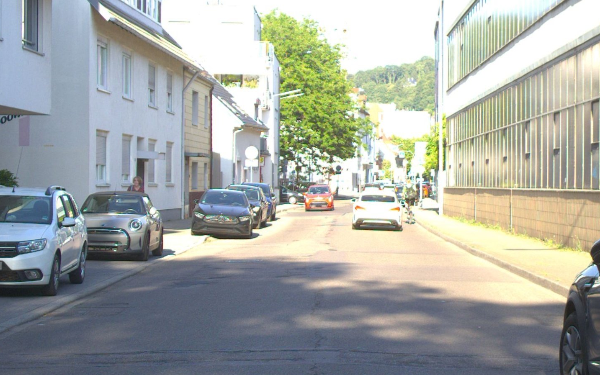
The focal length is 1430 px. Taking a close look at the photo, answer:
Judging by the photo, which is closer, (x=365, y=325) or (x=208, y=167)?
(x=365, y=325)

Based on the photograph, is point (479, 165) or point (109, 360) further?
point (479, 165)

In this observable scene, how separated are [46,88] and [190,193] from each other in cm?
2277

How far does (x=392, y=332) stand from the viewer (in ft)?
49.5

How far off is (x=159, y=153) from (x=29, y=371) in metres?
35.9

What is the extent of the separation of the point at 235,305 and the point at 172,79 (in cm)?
3422

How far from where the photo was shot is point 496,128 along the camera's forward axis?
167 feet

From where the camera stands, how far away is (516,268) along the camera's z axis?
28.1m

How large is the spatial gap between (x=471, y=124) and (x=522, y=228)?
18.1m

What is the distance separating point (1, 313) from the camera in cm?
1754

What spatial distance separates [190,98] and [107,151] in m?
15.4

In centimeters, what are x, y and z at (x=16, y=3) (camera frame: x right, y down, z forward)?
(-612, -395, 3123)

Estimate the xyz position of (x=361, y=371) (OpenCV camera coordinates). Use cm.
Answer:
(50, 149, 1170)

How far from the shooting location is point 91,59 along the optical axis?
4055 cm

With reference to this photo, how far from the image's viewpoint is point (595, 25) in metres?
31.6

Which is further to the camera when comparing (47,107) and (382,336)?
(47,107)

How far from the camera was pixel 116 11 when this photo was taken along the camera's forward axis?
133 ft

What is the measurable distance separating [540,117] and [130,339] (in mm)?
27105

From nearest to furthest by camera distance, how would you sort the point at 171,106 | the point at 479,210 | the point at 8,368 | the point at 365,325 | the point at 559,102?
the point at 8,368 → the point at 365,325 → the point at 559,102 → the point at 171,106 → the point at 479,210

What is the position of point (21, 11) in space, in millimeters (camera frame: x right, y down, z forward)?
(-6095, -3807, 31529)

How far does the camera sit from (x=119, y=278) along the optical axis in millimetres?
24032

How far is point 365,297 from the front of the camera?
19534 millimetres

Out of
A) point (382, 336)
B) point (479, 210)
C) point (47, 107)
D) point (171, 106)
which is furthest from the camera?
point (479, 210)
